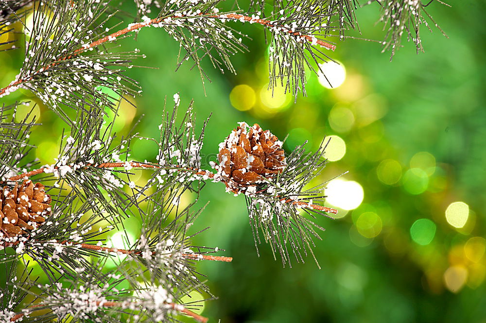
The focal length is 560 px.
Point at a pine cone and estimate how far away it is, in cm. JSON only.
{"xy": [249, 157], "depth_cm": 32.2}
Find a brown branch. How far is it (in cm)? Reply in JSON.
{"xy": [181, 169], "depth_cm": 32.9}
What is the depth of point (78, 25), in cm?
31.4
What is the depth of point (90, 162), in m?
0.327
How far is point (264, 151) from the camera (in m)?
0.329
